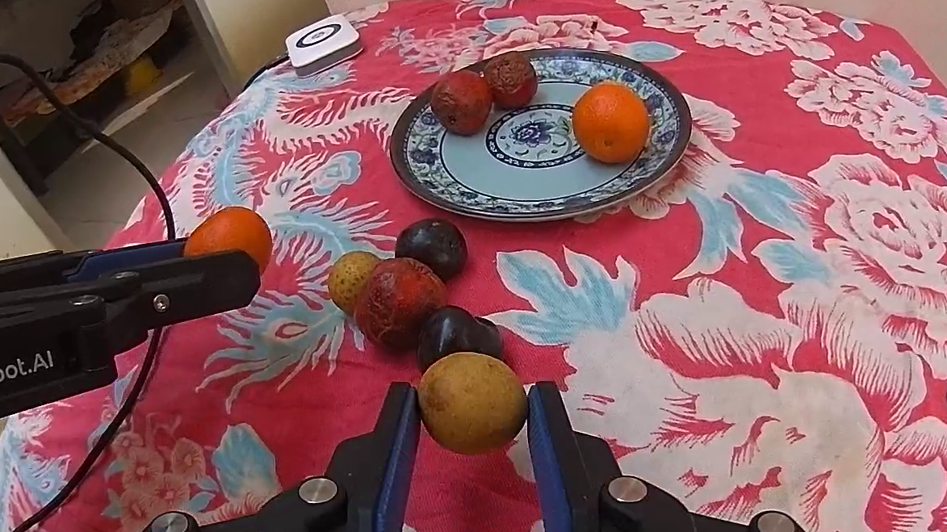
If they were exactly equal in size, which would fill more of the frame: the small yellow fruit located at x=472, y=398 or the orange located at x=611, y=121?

the small yellow fruit

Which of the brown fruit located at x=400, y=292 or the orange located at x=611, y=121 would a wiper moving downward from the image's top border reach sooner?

the orange

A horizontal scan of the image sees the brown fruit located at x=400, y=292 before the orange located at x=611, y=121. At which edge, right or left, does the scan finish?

right

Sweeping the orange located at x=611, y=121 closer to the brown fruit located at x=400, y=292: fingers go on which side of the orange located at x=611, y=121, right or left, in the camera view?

right

